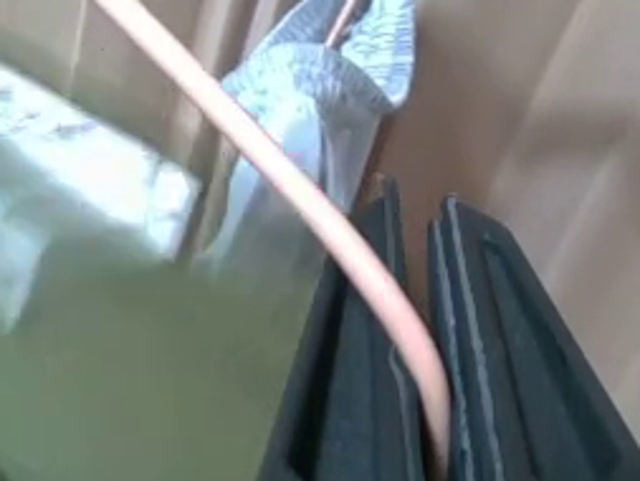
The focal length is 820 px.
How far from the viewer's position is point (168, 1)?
832mm

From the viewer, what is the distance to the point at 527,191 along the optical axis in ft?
2.375

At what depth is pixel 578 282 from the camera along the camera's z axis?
72.3cm

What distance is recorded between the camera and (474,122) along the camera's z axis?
0.727 metres

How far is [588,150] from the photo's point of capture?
683 mm

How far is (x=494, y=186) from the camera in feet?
2.417
